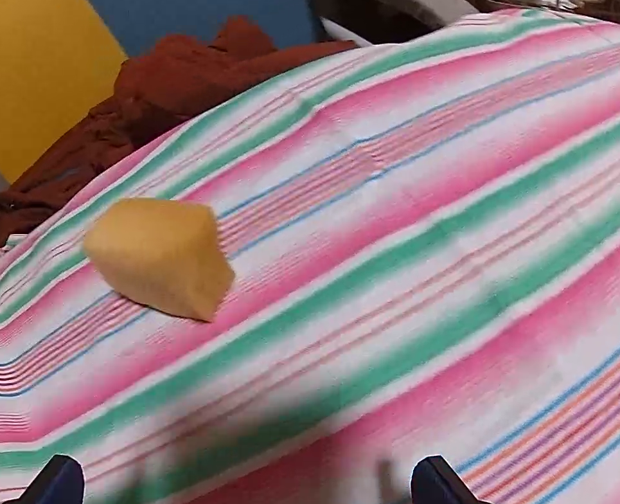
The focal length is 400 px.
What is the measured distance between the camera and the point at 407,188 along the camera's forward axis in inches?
8.32

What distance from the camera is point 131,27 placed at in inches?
24.12

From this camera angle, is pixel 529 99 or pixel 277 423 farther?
pixel 529 99

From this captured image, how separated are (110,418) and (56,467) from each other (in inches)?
4.35

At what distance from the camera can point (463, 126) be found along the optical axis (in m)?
0.230

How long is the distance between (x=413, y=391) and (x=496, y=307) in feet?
0.177

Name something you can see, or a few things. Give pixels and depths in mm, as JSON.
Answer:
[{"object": "yellow sponge", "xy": [162, 254], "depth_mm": 167}]

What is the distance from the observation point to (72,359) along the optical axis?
0.204m

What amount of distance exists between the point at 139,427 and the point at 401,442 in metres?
0.126

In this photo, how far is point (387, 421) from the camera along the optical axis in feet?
0.479

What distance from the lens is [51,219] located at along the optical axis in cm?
30.1

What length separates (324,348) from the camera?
171 millimetres

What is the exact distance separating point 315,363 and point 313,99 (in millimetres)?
185

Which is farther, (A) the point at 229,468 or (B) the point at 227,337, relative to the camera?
(B) the point at 227,337

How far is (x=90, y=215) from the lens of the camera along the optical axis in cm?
27.7

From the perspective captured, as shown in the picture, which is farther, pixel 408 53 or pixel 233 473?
pixel 408 53

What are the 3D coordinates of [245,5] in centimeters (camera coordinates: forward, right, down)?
(66.1, -9.8, -49.2)

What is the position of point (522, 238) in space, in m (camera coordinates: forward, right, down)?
(0.178, 0.106, -0.012)
